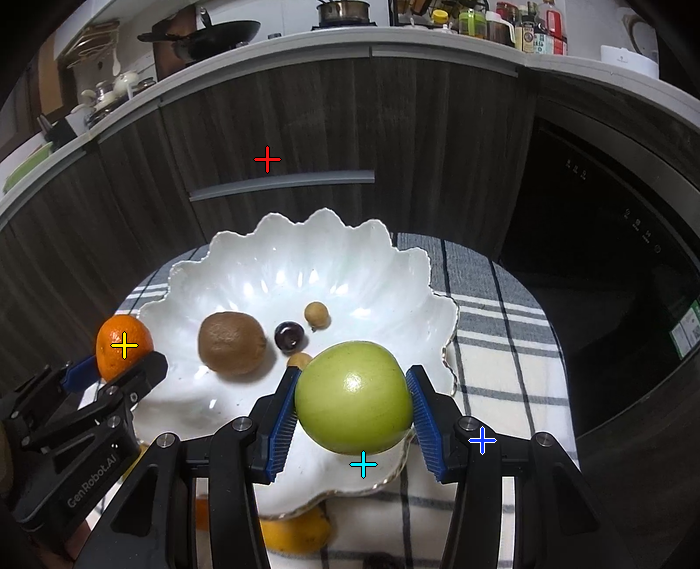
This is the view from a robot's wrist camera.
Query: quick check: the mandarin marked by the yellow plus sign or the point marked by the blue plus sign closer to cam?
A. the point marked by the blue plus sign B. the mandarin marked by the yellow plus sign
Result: A. the point marked by the blue plus sign
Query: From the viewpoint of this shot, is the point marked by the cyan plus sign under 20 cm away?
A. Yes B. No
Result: A. Yes
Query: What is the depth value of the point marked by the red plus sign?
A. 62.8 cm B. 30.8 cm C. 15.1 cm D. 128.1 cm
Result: A. 62.8 cm
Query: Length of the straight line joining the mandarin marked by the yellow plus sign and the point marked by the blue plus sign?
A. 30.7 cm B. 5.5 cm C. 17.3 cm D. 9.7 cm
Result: C. 17.3 cm
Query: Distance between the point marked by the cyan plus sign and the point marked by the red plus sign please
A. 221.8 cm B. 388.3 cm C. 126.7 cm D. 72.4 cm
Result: D. 72.4 cm
